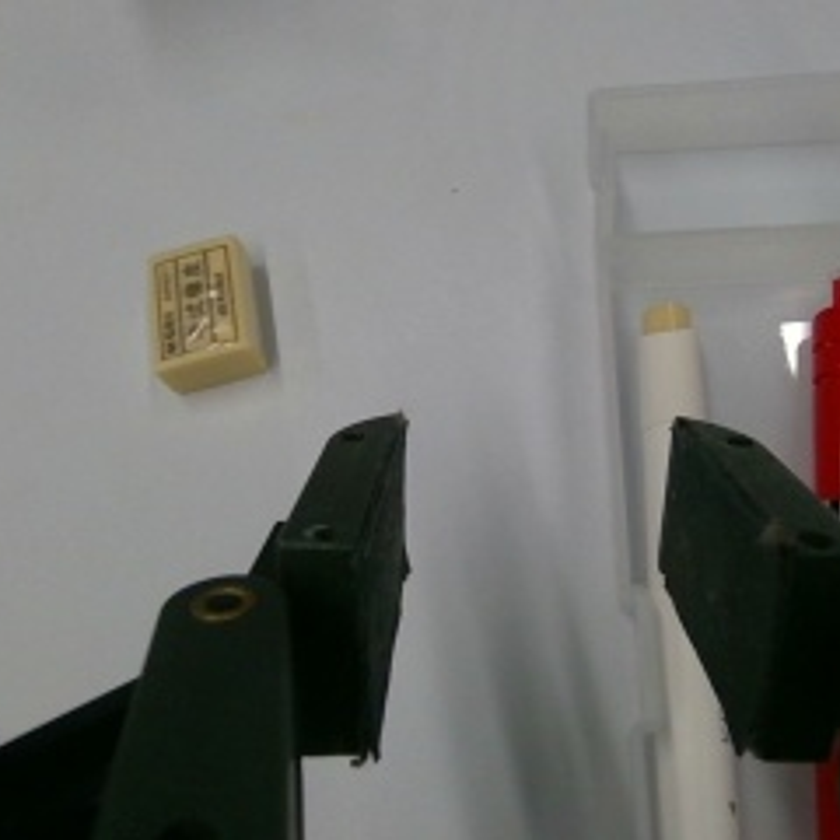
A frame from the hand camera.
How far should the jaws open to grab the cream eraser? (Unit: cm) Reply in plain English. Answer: In reality, the cream eraser is 2.3 cm wide.
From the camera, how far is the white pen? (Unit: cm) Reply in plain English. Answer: The white pen appears at a camera distance of 12.7 cm.
